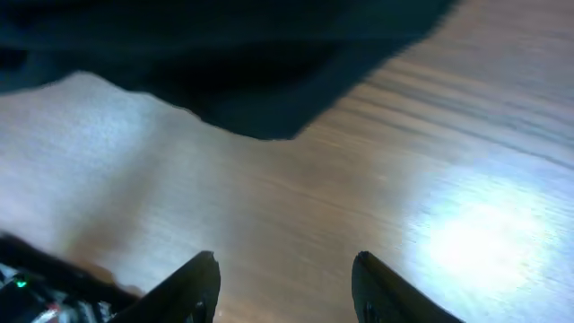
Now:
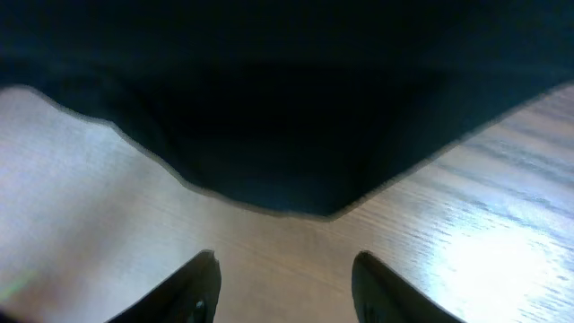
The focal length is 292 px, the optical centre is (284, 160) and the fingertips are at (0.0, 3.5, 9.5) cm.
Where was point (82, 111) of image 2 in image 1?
[126, 87]
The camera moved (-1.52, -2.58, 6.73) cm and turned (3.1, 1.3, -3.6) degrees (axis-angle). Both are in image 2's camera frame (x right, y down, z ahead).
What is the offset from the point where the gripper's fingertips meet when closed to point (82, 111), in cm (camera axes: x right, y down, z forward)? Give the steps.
Same point in image 1: (126, 87)
Lens distortion: small
Corrected for the turn = (126, 87) rotated by (-3.1, -1.3, 3.6) degrees = (124, 93)
Parallax in x = 124 − 82 = 42 px
Pixels from centre = 124 − 284 = -160 px
Depth = (focal length × move right − pixels from centre × move ahead) / parallax = (292 × (-1.52) − (-160) × 6.73) / 42 = (-443.84 − (-1076.8)) / 42 = 632.96 / 42 = 15.1 cm
Right of the camera ≈ -10.6 cm
Down from the camera ≈ -2.6 cm
From the fingertips = (right, down, depth) − fingertips = (-10.6, -2.6, 15.1) − (0.0, 3.5, 9.5) = (-10.6, -6.1, 5.6) cm
Between the fingers? no
